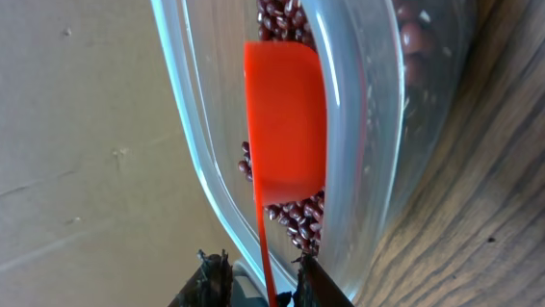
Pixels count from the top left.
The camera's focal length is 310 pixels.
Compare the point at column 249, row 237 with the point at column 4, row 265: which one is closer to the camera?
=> The point at column 249, row 237.
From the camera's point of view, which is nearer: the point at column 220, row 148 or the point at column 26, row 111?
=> The point at column 220, row 148.
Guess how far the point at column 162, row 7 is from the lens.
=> About 5.0 inches.
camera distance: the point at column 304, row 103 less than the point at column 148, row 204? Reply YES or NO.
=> YES.
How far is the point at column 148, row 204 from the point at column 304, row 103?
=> About 22.0 inches.
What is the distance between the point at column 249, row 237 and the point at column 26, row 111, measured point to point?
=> About 15.7 inches.
